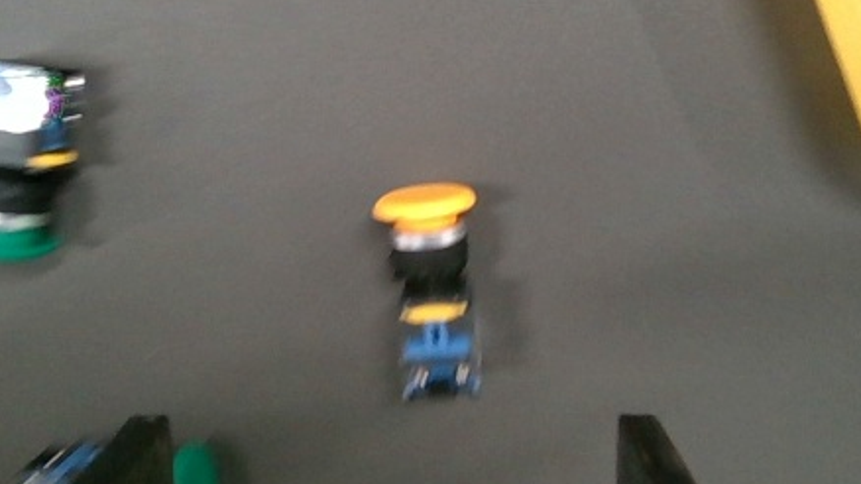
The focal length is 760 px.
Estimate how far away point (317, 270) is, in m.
0.328
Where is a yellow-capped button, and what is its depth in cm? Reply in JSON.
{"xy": [421, 209], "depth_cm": 28.4}
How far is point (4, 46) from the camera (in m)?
0.319
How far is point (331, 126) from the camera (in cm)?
31.7
